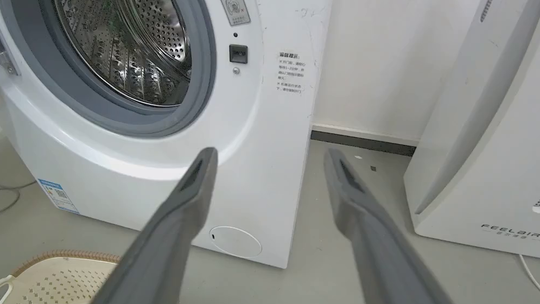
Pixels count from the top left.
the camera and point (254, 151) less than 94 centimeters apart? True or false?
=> true
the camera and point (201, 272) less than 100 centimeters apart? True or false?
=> true
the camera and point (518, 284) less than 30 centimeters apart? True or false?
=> false
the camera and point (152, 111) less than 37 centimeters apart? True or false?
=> false
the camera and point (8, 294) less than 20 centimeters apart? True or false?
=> false
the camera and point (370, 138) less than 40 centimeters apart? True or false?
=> false
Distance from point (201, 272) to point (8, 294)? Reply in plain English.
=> Measured in 3D, the distance from point (8, 294) to point (201, 272) is 32.8 centimeters.
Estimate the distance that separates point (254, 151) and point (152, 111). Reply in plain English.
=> The straight-line distance between point (254, 151) and point (152, 111) is 24.3 centimeters.
